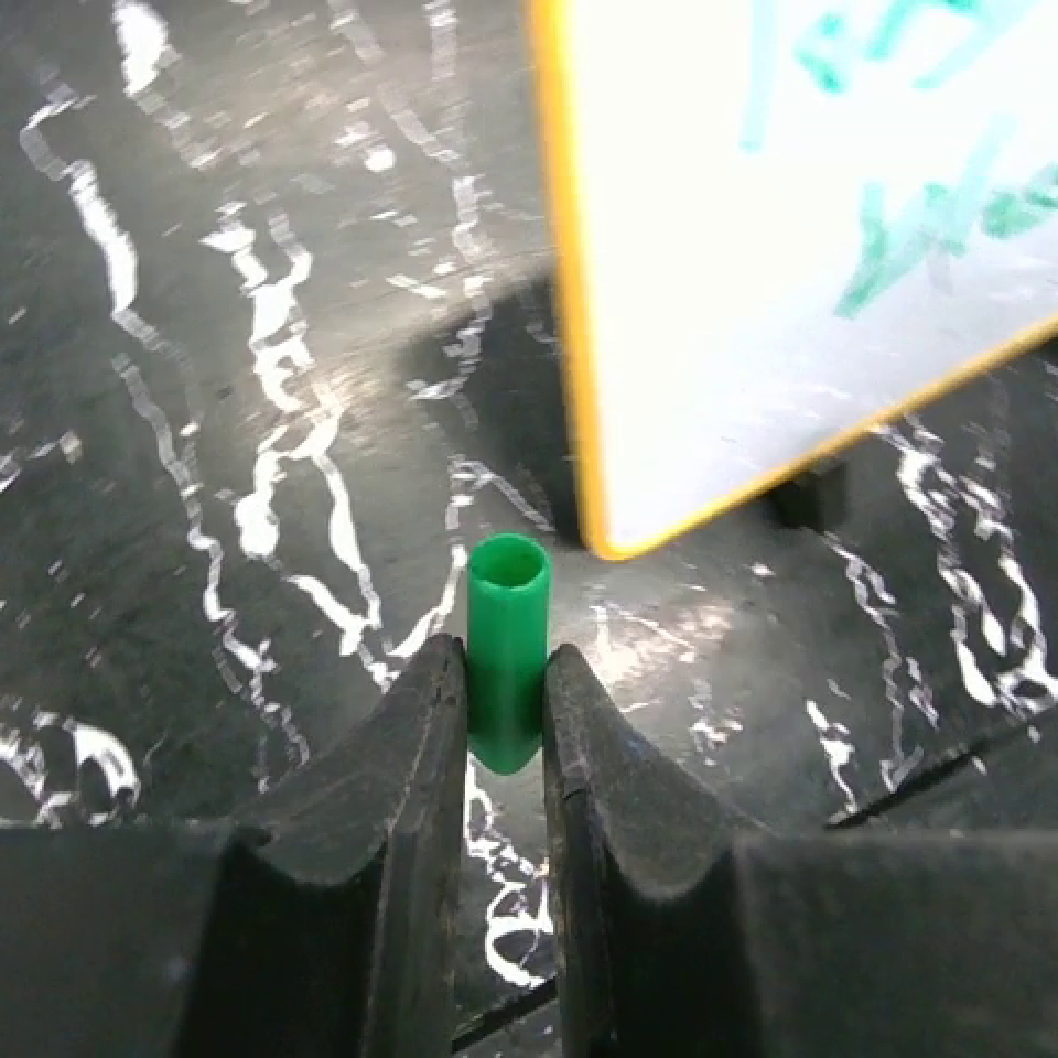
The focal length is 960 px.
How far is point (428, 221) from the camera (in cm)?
32.5
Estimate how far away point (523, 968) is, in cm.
32.9
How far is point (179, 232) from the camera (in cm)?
30.9
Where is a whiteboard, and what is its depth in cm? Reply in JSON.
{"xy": [876, 181], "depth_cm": 22.3}
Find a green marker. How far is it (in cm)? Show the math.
Pixel: (505, 574)
Opposite edges: (468, 653), (545, 655)
Size in the image = √((545 - 468)² + (655 - 653)²) = 77 px
Actual size ≈ 1.0 cm
Depth = focal length × actual size / size in the image = 960 × 1.0 / 77 = 12.5 cm
